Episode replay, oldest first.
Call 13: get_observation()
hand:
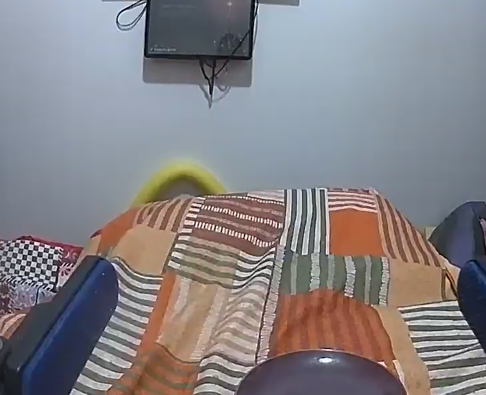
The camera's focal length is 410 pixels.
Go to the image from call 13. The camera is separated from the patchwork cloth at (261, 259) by 76 cm.
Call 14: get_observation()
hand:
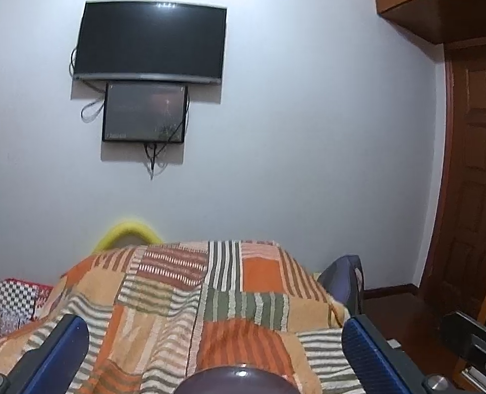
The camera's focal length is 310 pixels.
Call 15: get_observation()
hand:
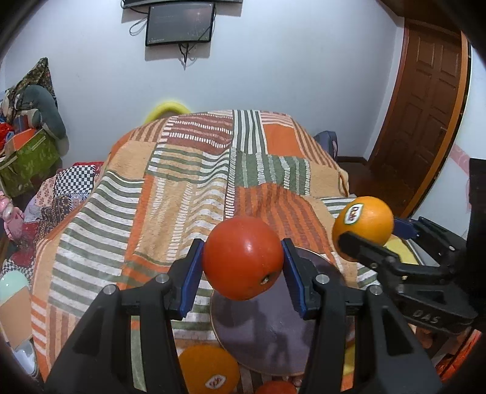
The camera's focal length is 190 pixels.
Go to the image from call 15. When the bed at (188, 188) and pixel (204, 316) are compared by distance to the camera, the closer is pixel (204, 316).
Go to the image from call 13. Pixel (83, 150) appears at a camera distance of 152 cm.
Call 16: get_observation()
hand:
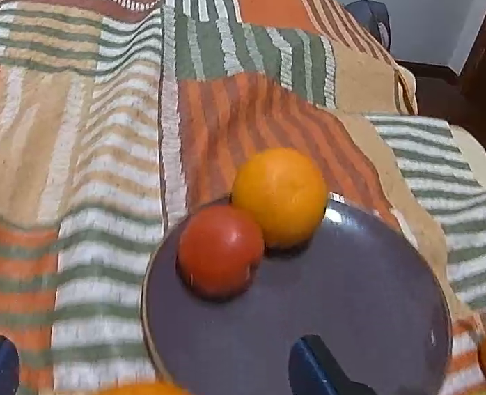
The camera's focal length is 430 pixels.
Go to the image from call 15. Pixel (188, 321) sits 18 cm from the camera.
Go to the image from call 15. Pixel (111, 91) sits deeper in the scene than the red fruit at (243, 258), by 75 cm.
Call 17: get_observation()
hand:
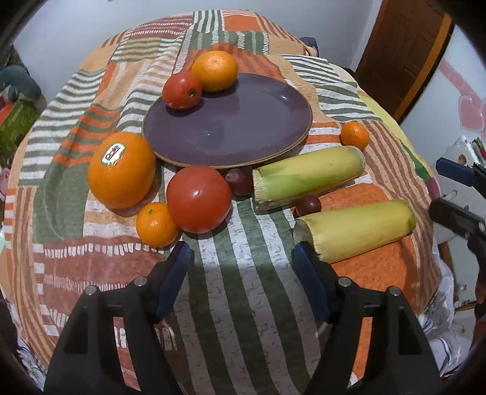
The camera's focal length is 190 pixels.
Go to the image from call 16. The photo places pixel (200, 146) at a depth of 33 cm.
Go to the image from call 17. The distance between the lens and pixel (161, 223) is 12 cm.
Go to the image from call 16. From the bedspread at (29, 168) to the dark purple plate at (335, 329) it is 24 cm.
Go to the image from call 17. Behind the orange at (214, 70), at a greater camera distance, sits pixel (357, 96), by 8 cm.
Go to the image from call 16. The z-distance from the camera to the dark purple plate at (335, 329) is 25 cm.
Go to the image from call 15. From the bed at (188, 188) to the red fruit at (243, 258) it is 31 cm.
